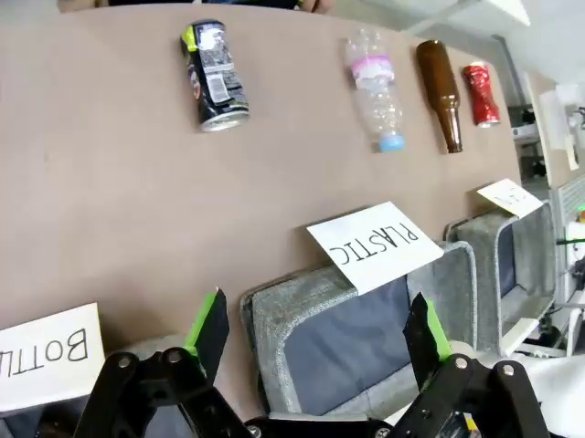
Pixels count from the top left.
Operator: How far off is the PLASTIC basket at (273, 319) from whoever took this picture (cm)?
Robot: about 28.1 centimetres
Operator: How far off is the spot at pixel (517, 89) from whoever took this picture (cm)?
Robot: about 241.7 centimetres
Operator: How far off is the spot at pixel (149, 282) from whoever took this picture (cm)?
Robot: about 30.5 centimetres
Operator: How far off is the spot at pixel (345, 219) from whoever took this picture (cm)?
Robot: about 37.0 centimetres
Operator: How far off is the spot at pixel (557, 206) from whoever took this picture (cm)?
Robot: about 125.7 centimetres
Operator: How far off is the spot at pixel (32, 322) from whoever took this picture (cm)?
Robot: about 23.6 centimetres
